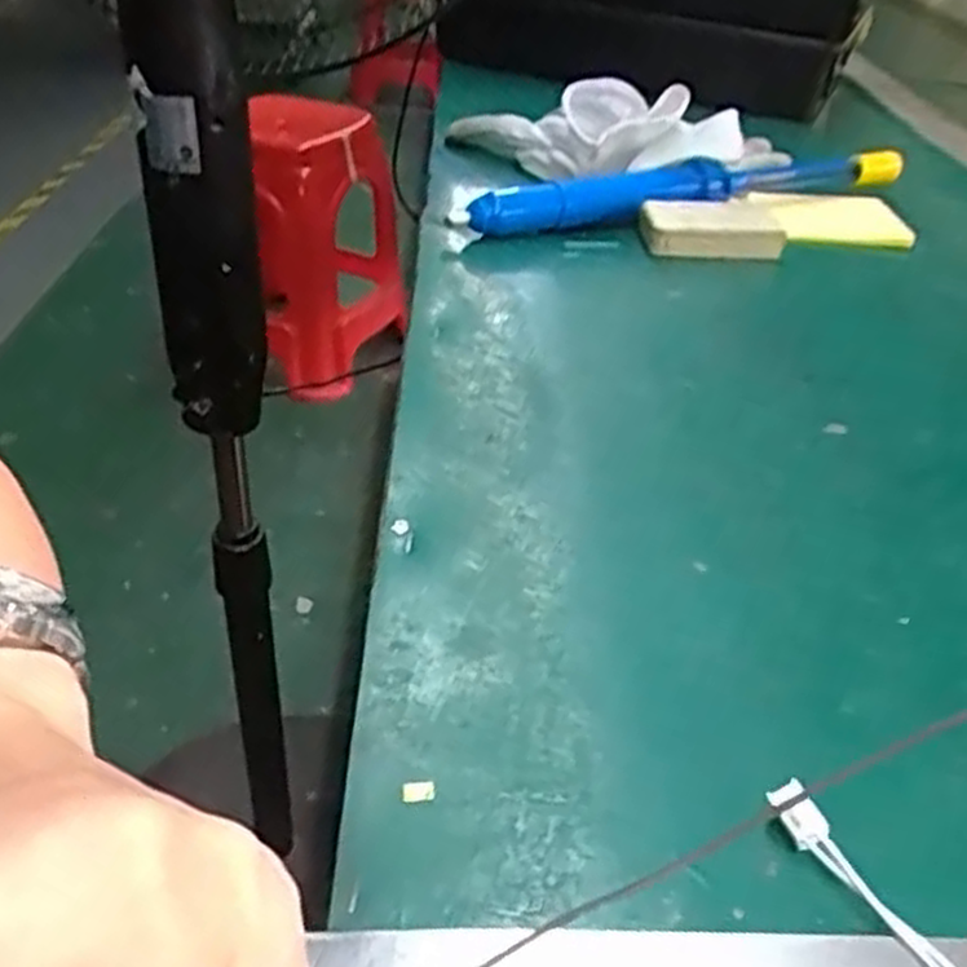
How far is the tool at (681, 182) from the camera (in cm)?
60.9
